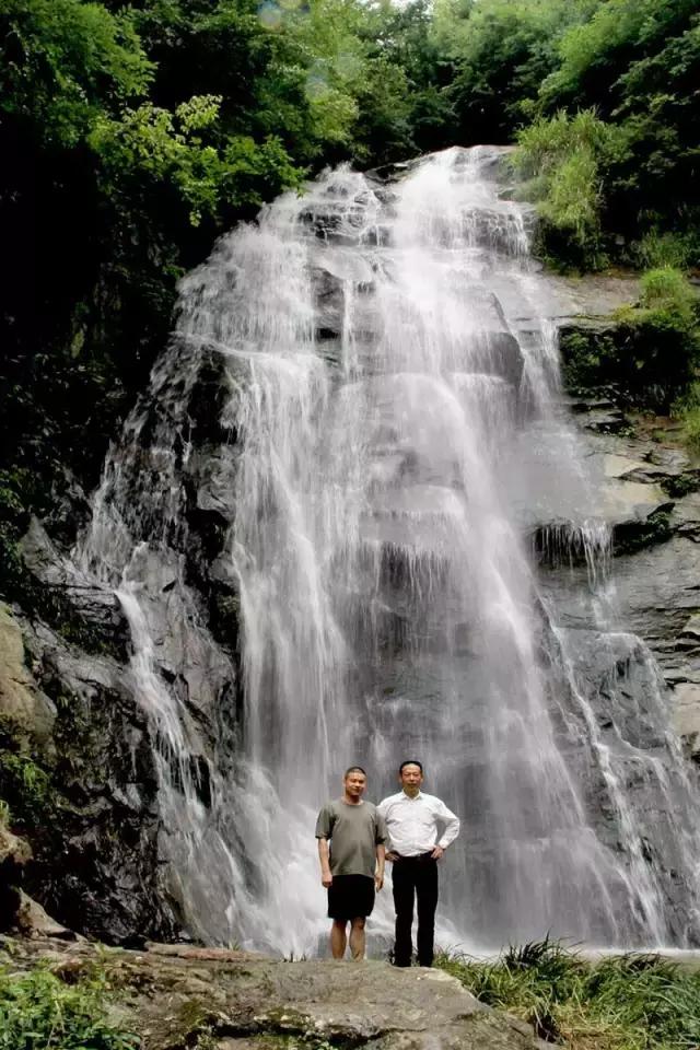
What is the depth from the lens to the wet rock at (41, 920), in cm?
417.6
